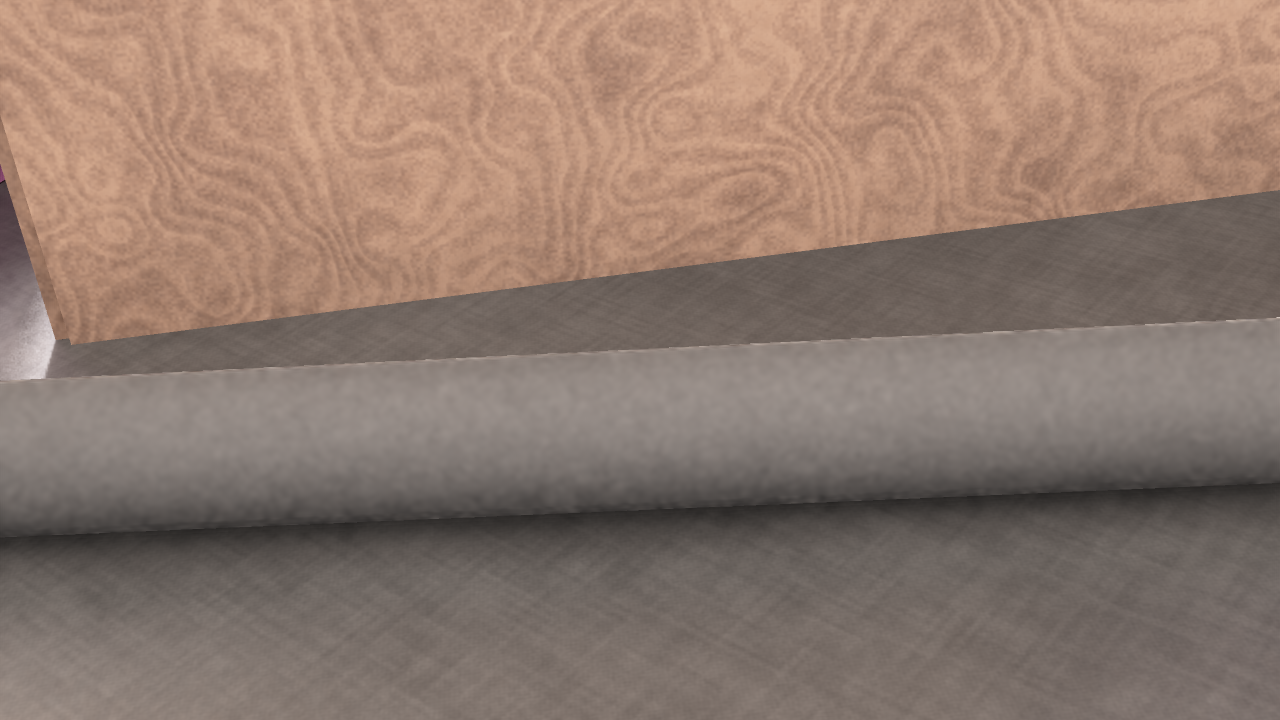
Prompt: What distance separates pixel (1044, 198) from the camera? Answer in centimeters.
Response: 32.3 cm

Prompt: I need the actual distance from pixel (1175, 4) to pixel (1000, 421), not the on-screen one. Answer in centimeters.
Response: 11.5 cm

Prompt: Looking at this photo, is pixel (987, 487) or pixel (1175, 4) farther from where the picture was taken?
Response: pixel (1175, 4)

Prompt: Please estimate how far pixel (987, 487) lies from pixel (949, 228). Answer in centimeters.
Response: 9.6 cm

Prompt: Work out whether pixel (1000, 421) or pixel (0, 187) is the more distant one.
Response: pixel (0, 187)

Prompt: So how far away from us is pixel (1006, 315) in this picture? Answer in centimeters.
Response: 29.5 cm

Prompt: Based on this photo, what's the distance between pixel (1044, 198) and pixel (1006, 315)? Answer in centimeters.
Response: 3.9 cm

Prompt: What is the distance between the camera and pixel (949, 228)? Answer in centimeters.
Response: 32.3 cm

